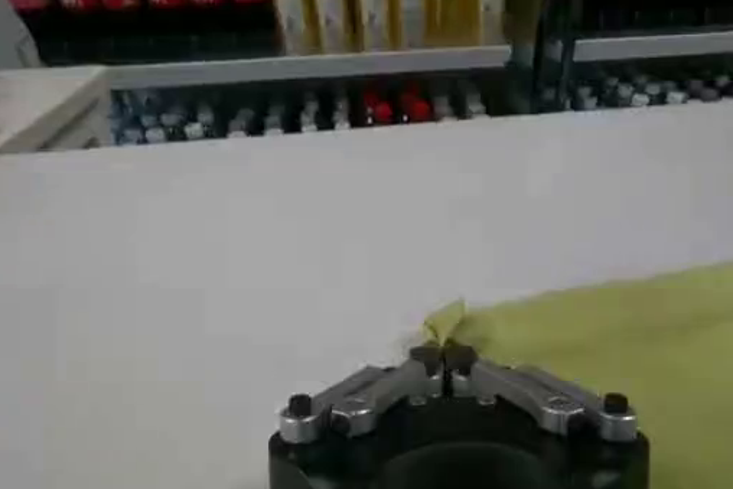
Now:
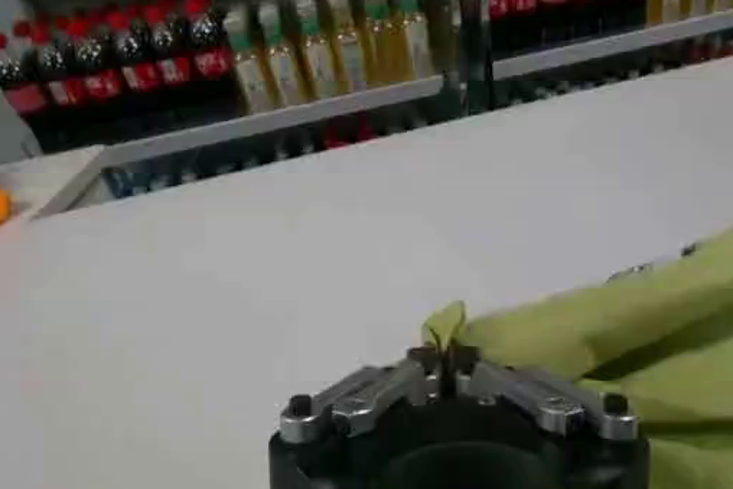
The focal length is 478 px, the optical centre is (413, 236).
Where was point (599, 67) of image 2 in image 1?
[688, 64]
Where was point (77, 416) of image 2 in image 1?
out of view
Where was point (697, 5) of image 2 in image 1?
out of view
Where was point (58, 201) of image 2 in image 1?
[35, 130]
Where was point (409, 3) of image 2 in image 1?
out of view
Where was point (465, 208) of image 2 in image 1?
[576, 259]
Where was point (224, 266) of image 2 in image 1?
[223, 289]
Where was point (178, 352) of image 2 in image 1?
[128, 452]
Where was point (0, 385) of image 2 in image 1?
out of view
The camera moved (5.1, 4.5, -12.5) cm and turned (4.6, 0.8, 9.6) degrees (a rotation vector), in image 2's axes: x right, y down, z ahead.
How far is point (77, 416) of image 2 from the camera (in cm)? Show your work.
Match in image 1: out of view, so can't triangulate
Depth ≈ 27.0 cm
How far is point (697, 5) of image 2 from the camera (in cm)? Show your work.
Match in image 1: out of view, so can't triangulate
Depth ≈ 113.2 cm
